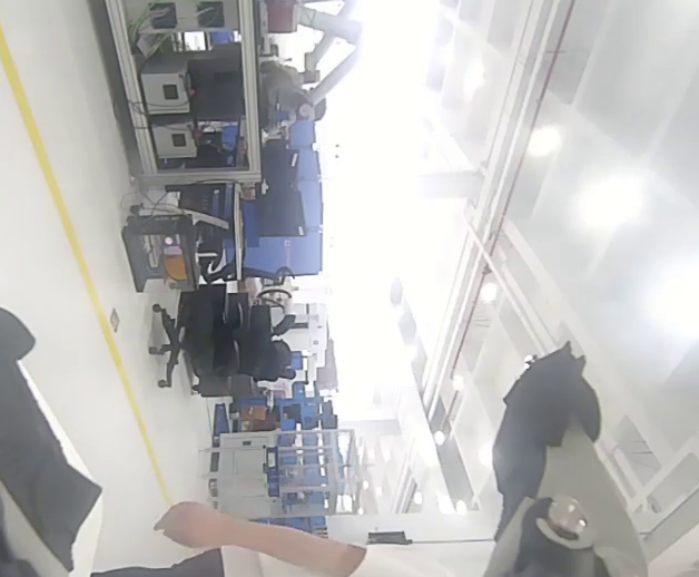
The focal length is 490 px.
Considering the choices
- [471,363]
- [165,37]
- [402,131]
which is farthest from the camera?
[471,363]

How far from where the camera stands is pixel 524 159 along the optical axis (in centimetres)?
657.9

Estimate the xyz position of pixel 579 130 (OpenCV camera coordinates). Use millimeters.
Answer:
(2314, -1566, 5791)

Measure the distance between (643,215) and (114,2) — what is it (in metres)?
4.646

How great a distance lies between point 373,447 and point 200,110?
5.373 m

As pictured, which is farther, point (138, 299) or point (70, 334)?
point (138, 299)

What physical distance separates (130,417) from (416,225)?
512.2 cm

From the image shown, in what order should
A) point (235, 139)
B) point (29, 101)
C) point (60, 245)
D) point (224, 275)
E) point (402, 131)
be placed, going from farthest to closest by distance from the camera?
1. point (402, 131)
2. point (224, 275)
3. point (235, 139)
4. point (60, 245)
5. point (29, 101)

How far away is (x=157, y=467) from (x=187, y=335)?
3.580ft

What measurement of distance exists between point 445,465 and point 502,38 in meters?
5.564

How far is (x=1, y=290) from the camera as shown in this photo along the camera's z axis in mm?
1697

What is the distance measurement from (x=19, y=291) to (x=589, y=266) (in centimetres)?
539.1

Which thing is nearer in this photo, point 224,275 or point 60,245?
point 60,245

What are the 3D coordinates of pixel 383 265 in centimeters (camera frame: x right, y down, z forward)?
(40.3, -25.3, 703.5)

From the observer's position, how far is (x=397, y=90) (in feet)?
20.824

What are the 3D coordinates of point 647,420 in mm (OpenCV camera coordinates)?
(2762, 1304, 5021)

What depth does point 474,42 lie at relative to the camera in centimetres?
668.1

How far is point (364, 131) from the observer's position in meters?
6.463

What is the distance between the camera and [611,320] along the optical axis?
212.15 inches

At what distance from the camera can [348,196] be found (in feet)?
21.896

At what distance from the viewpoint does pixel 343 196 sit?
21.822 ft

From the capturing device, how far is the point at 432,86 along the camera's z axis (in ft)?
22.282

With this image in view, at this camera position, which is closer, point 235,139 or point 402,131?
point 235,139
